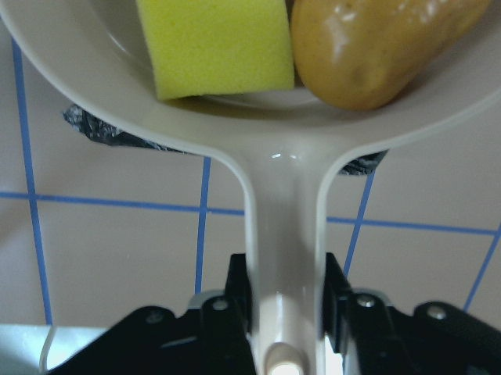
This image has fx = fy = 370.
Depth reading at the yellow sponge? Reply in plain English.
The camera is separated from the yellow sponge by 0.166 m.
